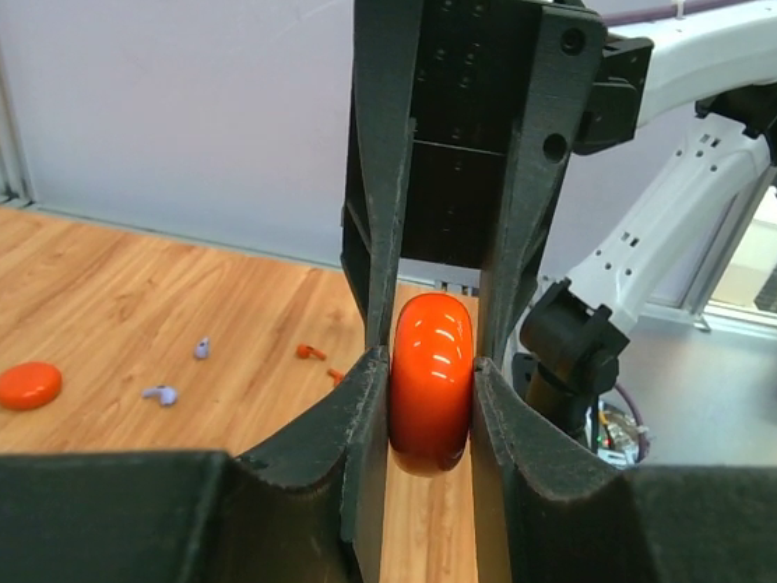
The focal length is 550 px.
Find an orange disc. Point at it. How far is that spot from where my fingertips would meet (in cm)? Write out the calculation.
Where the fingertips would meet: pixel (429, 363), depth ~ 14.9 cm
Orange disc: pixel (431, 380), depth ~ 12.5 cm
Forward = object depth - fingertip depth = 12.5 - 14.9 = -2.4 cm
Right of the fingertips ~ 0.1 cm
Down from the fingertips ~ 0.1 cm
Total distance = sqrt(forward**2 + right**2 + down**2) = sqrt((-2.4)**2 + 0.1**2 + 0.1**2) = 2.4 cm
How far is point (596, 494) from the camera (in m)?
0.042
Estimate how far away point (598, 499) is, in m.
0.041
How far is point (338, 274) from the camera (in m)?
0.736
